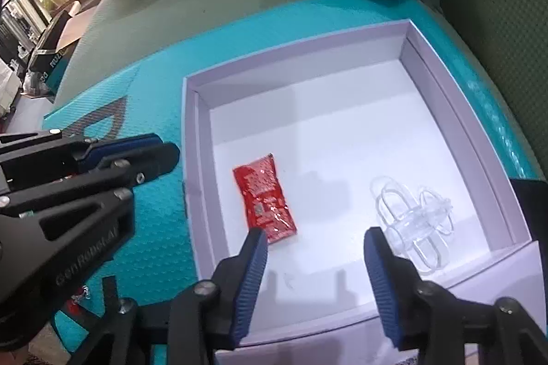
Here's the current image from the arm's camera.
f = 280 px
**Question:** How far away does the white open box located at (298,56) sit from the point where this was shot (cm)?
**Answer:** The camera is 24.9 cm from the white open box located at (298,56).

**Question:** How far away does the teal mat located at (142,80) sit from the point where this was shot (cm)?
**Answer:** The camera is 32.0 cm from the teal mat located at (142,80).

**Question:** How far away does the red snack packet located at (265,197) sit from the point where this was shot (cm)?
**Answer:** The camera is 22.8 cm from the red snack packet located at (265,197).

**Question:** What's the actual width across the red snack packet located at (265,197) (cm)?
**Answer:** Around 3.4 cm, I'd say.

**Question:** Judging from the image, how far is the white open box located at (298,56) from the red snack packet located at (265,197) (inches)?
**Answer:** They're about 5.1 in apart.

